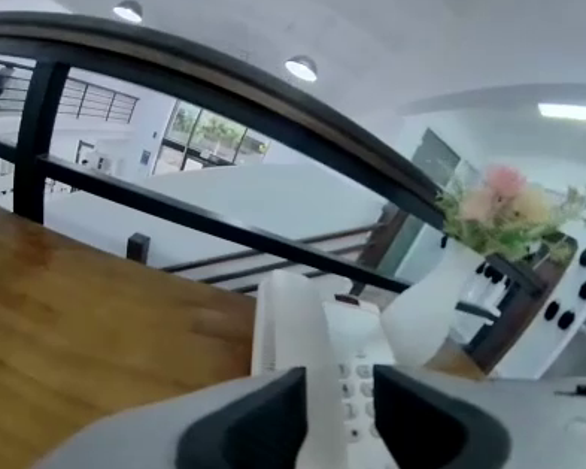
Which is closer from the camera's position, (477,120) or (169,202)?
(169,202)

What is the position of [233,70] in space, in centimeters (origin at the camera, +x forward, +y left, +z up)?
(28.8, 9.0, 23.1)

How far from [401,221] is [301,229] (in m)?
0.982

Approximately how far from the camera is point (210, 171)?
173.3cm

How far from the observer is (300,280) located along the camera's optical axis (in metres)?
0.246

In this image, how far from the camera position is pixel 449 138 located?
9.433 feet

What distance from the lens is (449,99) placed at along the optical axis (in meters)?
1.711

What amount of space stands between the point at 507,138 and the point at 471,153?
0.651 metres

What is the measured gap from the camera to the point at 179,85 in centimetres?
29.1

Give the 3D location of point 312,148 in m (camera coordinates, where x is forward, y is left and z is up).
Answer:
(0.351, -0.028, 0.137)

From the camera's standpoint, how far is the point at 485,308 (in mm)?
642

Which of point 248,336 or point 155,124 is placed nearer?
point 248,336

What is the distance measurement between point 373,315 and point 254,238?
238 millimetres

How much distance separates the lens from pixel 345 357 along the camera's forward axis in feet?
0.639

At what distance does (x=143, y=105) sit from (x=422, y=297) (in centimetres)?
643.5

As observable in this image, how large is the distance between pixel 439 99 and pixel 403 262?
2.749 metres

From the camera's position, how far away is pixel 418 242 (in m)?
3.675

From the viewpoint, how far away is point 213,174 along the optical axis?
5.699 ft

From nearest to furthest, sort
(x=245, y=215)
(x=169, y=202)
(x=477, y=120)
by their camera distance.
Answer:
(x=169, y=202) < (x=245, y=215) < (x=477, y=120)

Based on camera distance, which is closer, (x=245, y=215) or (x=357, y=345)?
(x=357, y=345)

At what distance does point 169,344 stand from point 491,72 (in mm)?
2341

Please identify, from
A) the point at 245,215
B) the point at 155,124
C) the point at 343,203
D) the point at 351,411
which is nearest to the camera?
the point at 351,411

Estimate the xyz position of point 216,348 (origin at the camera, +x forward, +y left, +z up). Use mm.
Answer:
(219, 84, -119)
